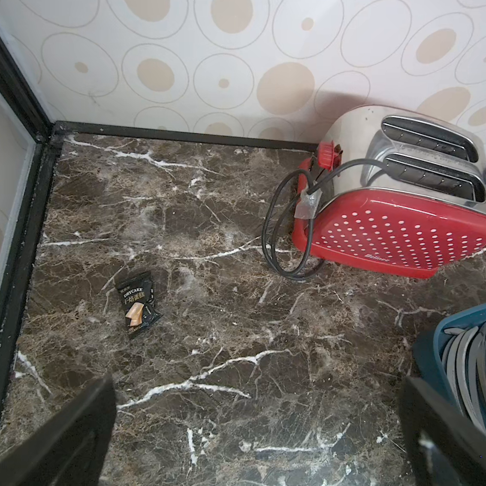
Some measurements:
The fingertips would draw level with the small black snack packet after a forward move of 27.2 cm.
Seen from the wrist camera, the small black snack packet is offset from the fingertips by 17.5 cm left.
